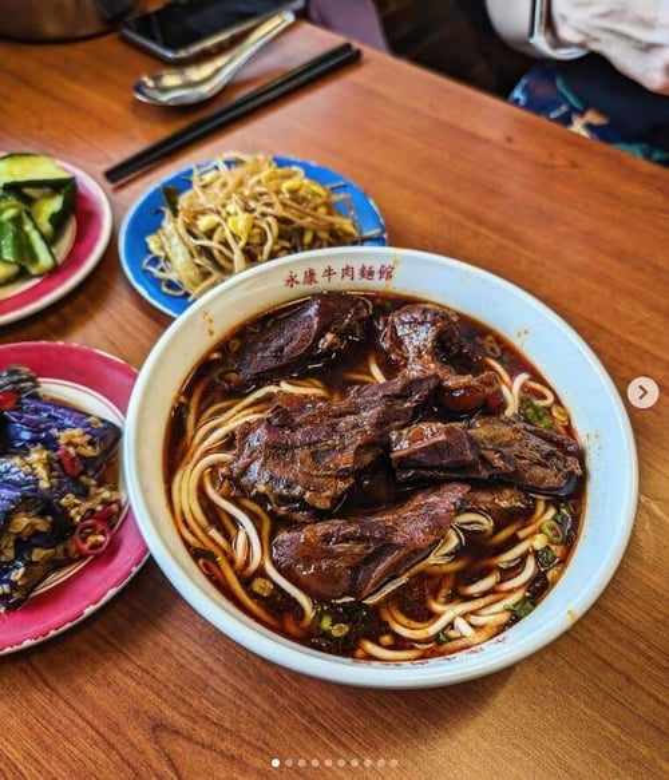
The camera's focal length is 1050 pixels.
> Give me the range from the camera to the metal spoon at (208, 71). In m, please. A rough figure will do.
0.67 meters.
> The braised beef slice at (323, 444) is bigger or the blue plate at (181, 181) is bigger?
The blue plate.
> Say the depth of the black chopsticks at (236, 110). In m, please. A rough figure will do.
0.64 meters.
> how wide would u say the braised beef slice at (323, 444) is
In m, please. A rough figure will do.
0.05 meters.
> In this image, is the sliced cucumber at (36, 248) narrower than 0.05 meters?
Yes.
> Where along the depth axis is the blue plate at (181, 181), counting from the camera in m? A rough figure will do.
0.58 meters.
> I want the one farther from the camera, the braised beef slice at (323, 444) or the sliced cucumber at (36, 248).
The sliced cucumber.
